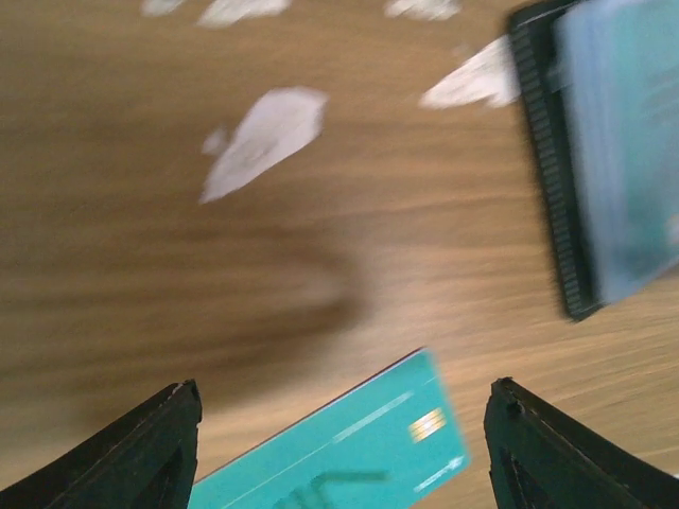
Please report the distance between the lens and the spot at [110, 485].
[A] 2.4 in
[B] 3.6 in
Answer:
A
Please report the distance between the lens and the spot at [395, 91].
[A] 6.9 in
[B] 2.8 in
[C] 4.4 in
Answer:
C
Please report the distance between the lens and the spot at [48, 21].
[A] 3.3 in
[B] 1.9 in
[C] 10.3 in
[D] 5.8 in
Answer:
A
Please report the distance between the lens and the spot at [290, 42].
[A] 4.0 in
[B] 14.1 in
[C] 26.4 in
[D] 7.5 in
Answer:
A
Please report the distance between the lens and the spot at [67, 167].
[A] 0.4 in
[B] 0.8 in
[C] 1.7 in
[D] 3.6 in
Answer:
D
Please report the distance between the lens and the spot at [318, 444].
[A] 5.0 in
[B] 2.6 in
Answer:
A
